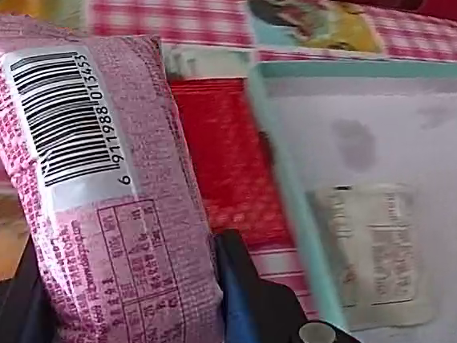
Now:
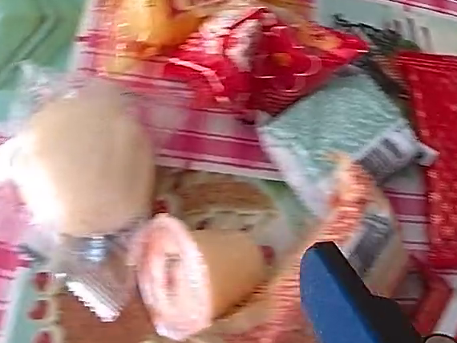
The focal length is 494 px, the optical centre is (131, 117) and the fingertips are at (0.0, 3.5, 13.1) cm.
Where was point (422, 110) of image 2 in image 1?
[181, 126]
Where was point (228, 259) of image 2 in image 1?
out of view
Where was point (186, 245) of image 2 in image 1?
out of view
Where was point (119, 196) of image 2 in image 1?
out of view
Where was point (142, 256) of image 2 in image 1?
out of view
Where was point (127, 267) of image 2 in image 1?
out of view
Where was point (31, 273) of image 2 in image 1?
out of view
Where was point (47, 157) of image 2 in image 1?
out of view
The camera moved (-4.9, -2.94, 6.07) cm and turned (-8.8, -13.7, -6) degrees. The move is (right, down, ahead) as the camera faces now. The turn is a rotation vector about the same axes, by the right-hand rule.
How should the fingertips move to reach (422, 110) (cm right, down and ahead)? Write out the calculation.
Same point in image 1: (181, 126)
Lens distortion: too large to triangulate
Depth ≈ 22.3 cm
Right of the camera ≈ 15.0 cm
Down from the camera ≈ -0.4 cm
Offset = (right, down, depth) - fingertips = (15.0, -0.4, 22.3) - (0.0, 3.5, 13.1) = (15.0, -3.9, 9.2) cm
Between the fingers? no
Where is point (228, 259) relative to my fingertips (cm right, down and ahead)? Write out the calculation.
Same point in image 1: out of view, so can't triangulate
Depth ≈ 16.1 cm
Right of the camera ≈ 3.3 cm
Down from the camera ≈ 4.8 cm
Offset = (right, down, depth) - fingertips = (3.3, 4.8, 16.1) - (0.0, 3.5, 13.1) = (3.3, 1.3, 3.0) cm
Between the fingers? no
